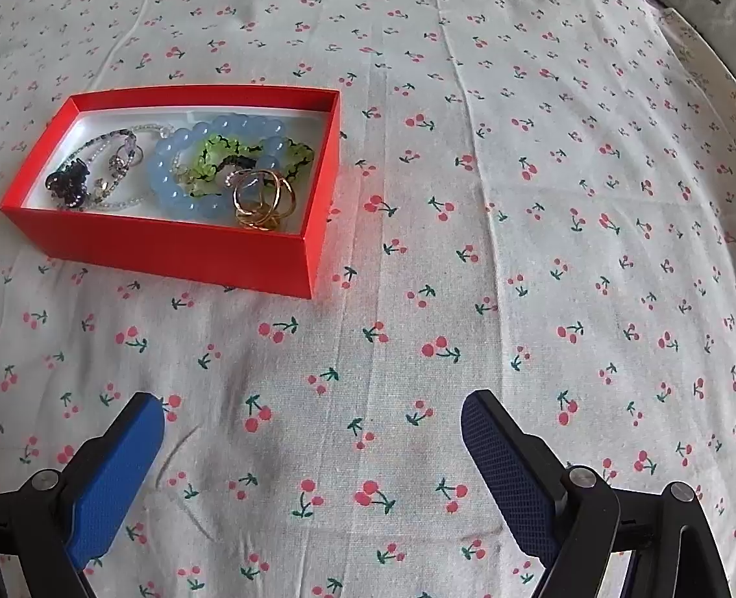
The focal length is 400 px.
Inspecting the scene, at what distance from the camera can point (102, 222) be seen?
145 millimetres

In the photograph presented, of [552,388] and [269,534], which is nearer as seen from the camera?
[269,534]

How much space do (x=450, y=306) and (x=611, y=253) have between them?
0.121 metres

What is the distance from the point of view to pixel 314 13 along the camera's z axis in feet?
0.918

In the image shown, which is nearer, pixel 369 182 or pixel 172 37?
pixel 369 182

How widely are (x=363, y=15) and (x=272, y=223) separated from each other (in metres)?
0.249

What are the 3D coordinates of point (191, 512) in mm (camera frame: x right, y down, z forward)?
(-76, 97, 148)

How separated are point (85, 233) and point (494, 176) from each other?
0.231 meters

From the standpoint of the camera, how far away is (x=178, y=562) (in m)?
0.135

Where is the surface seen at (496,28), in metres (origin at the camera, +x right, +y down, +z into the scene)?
(0.129, -0.248, 0.299)

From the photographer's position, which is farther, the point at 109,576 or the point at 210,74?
the point at 210,74

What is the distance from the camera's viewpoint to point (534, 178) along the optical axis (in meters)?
0.236

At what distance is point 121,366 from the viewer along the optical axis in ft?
0.565

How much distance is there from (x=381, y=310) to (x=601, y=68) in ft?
1.098

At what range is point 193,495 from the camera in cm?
15.3

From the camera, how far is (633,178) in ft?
0.801

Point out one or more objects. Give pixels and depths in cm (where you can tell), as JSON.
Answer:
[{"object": "blue bead bracelet", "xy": [181, 173]}, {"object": "green hair tie", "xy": [220, 153]}, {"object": "thin beaded chain", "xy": [116, 148]}, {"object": "dark hair clip", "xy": [69, 183], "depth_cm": 15.7}, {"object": "cloth", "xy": [506, 153], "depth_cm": 23.9}, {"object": "red box", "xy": [181, 245], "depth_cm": 15.8}]

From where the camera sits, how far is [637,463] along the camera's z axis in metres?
0.173
